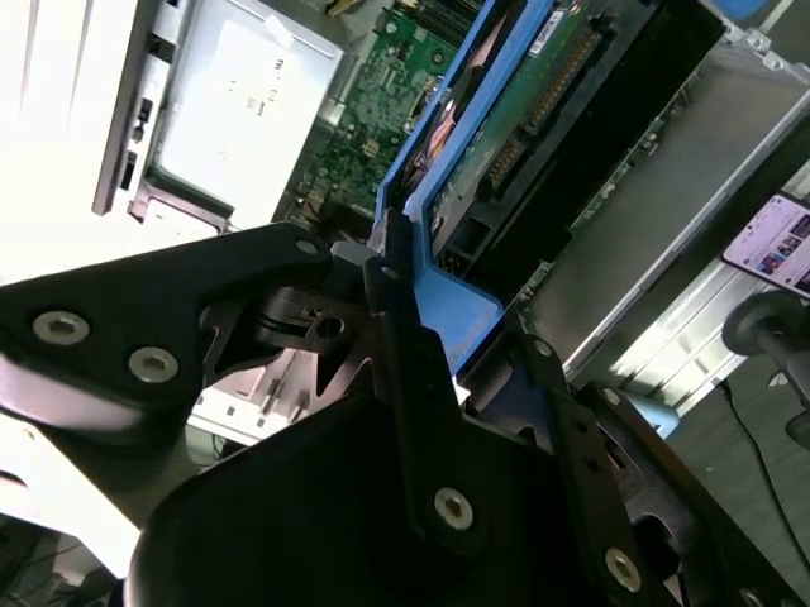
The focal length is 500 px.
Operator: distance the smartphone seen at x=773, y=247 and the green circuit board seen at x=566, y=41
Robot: 48.2 cm
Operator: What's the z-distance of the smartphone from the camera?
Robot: 48.1 cm
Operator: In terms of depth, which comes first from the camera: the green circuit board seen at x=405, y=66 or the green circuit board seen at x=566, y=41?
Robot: the green circuit board seen at x=566, y=41
